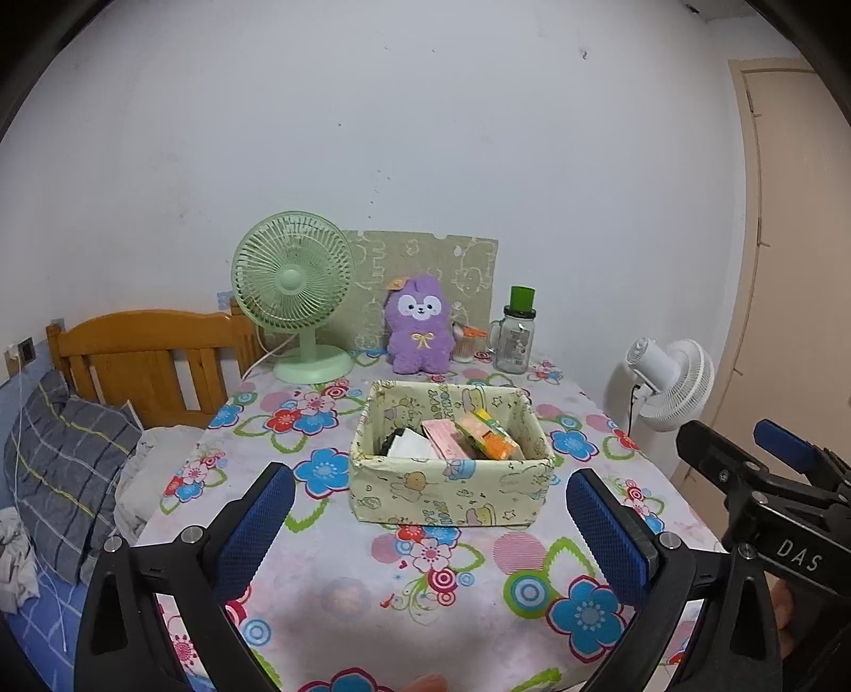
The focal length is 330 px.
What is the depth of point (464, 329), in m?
0.716
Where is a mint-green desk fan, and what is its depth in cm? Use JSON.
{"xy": [291, 272], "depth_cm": 47.0}
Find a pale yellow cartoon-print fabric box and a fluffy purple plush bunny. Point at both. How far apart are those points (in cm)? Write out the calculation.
Pale yellow cartoon-print fabric box: pixel (391, 488), depth ≈ 28.8 cm
Fluffy purple plush bunny: pixel (418, 309), depth ≈ 67.0 cm
Offset in the image plane ≈ 23.9 cm
Depth offset = 67.0 − 28.8 = 38.2 cm
Straight-line distance = √(offset in the image plane² + depth offset²) = √(23.9² + 38.2²) = 45.1 cm
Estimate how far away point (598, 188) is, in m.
0.681
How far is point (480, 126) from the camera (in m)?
0.596
